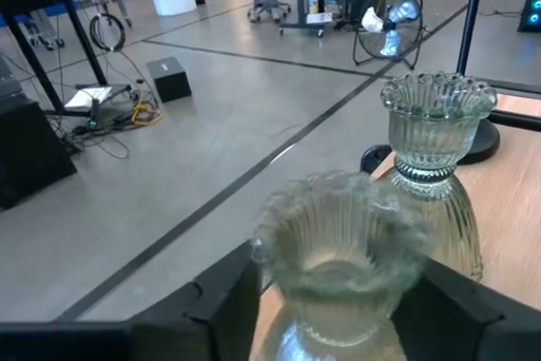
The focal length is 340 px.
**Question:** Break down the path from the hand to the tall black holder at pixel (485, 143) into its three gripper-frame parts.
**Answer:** Right: 5.0 inches, up: 0.3 inches and forward: 5.5 inches

